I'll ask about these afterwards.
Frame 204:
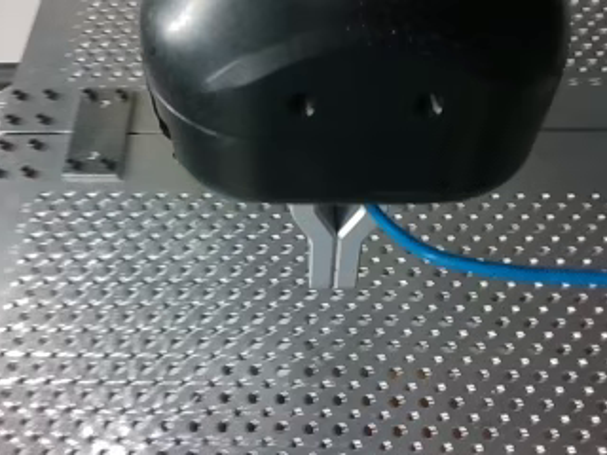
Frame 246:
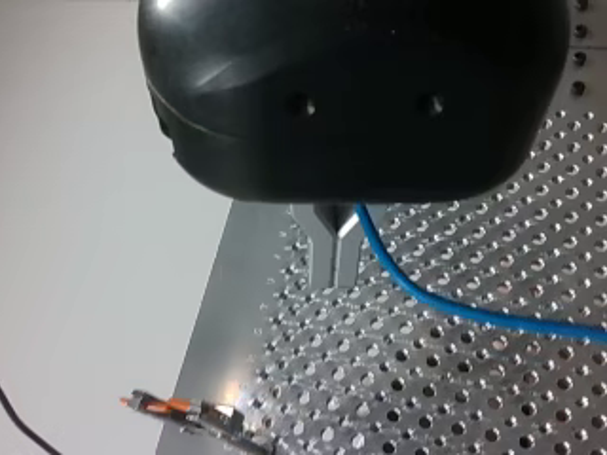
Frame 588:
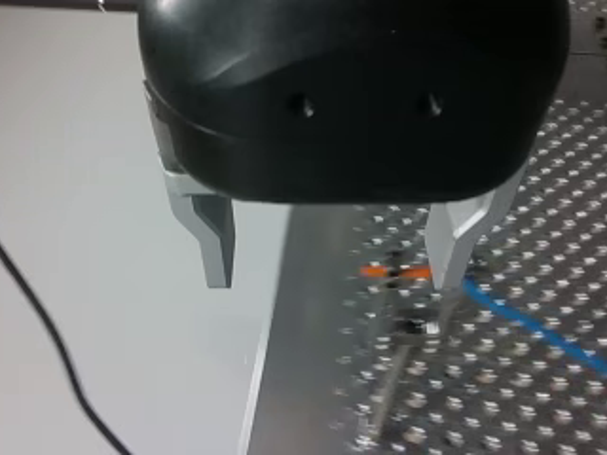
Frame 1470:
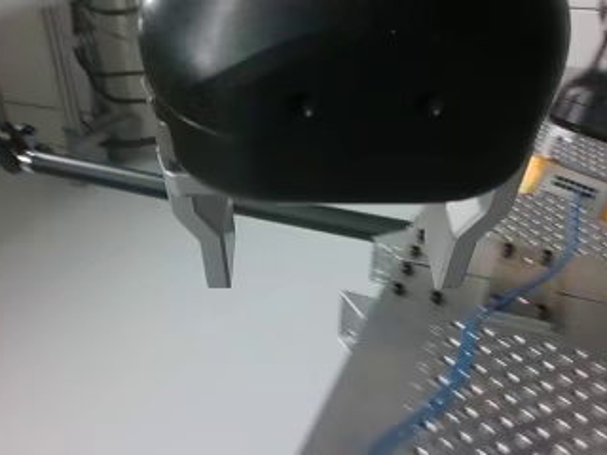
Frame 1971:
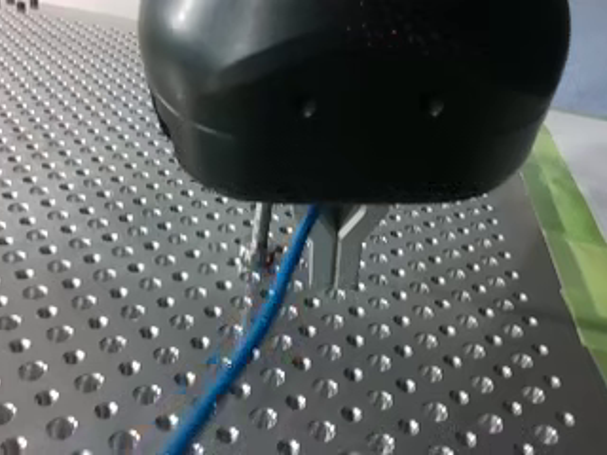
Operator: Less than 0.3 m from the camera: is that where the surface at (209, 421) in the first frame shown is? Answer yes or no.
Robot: no
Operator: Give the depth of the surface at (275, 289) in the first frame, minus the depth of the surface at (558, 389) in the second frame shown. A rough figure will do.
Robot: 0.08 m
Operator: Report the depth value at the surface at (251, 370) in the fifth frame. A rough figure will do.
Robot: 0.21 m
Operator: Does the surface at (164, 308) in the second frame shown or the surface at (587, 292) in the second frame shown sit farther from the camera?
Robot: the surface at (164, 308) in the second frame shown
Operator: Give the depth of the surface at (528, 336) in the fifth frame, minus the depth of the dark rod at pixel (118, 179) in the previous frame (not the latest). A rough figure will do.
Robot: -0.45 m
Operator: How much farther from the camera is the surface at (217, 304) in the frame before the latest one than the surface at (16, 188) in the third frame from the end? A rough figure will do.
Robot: 1.11 m
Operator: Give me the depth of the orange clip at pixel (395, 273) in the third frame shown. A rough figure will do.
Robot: 0.19 m
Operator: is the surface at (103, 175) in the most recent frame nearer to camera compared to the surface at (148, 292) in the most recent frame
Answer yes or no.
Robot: no
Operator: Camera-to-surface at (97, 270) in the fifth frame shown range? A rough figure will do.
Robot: 0.25 m
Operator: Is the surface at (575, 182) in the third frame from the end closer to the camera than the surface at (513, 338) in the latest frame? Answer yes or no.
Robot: no
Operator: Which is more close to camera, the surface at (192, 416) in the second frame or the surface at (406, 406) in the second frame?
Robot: the surface at (192, 416) in the second frame
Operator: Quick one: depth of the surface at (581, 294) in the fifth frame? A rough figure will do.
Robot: 0.30 m
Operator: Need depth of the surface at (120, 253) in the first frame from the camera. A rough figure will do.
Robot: 0.46 m
